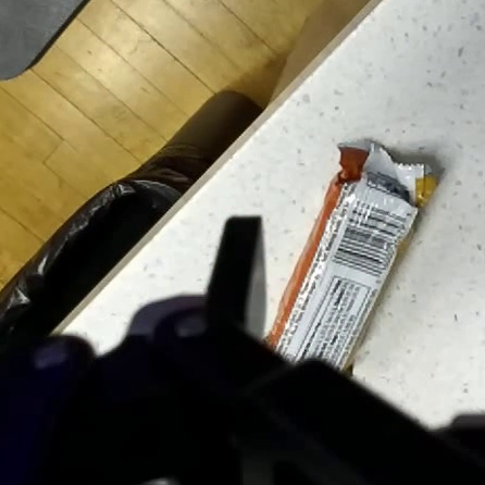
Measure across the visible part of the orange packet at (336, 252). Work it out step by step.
Physical span ≈ 4.0 cm
Edges: (307, 241), (389, 272)
Span in the image = √((389 - 307)² + (272 - 241)²) = 88 px
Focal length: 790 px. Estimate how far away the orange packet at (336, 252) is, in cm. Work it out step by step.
Depth = focal length · physical span / span in the image = 790 · 4.0 / 88 = 35.9 cm
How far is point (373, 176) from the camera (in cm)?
35.9
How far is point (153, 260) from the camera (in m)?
0.394
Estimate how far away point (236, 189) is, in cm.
37.8
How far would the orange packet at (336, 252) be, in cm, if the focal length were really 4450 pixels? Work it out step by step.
Depth = focal length · physical span / span in the image = 4450 · 4.0 / 88 = 202.3 cm
